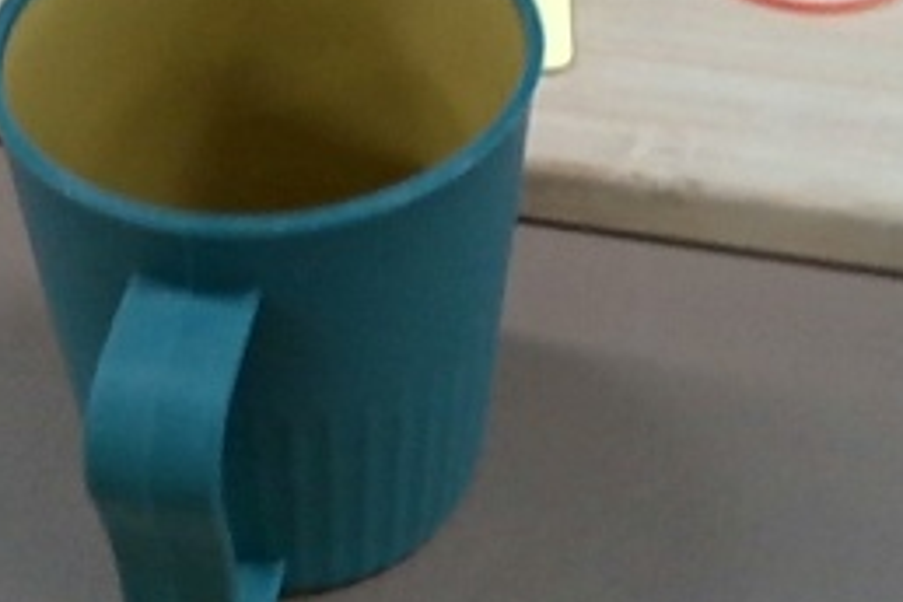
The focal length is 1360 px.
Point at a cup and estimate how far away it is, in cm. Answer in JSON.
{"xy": [260, 89], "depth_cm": 25.0}
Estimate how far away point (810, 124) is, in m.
0.301
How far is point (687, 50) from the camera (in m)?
0.322
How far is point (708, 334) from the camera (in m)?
0.279
